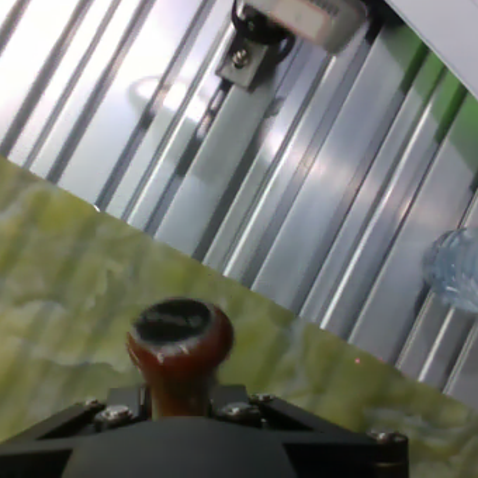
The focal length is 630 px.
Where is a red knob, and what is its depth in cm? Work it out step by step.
Location: (180, 332)
Edges: (131, 357), (225, 357)
Size in pixels = 225 − 131 = 94 px
Real size ≈ 3.9 cm
Distance = focal length × real size / size in pixels = 630 × 3.9 / 94 = 26.1 cm
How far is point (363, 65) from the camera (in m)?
0.479
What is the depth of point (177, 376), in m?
0.258
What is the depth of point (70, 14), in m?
0.469
